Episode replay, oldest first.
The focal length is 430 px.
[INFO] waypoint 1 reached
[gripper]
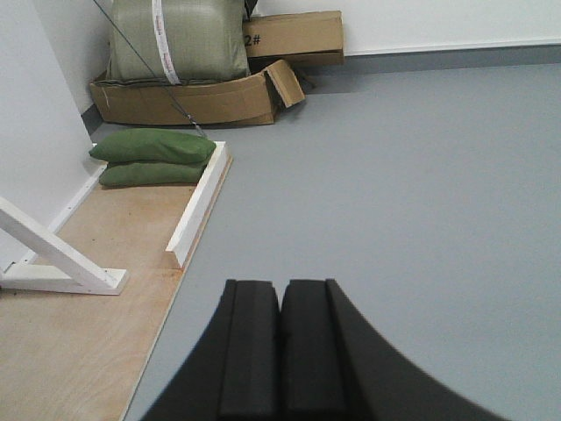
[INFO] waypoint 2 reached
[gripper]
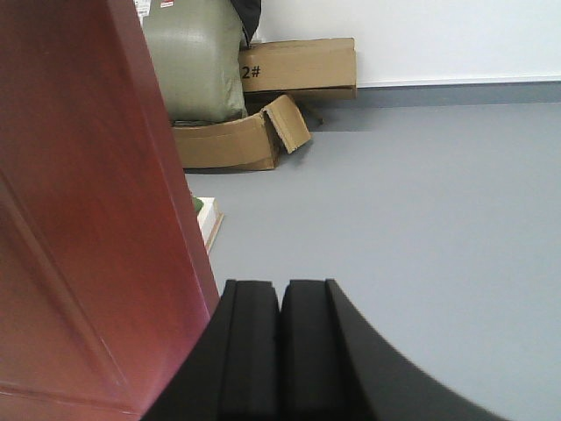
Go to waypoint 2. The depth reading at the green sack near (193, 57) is 1.63 m.
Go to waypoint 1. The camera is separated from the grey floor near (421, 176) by 1.65 m.
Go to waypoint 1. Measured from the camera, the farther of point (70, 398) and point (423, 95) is point (423, 95).
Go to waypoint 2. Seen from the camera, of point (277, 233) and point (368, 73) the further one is point (368, 73).
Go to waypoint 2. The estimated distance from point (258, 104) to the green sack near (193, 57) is 0.42 m.
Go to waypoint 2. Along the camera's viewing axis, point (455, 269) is 1.31 m out.
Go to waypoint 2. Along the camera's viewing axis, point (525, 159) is 1.71 m out.
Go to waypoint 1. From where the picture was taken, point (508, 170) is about 1.60 m away.
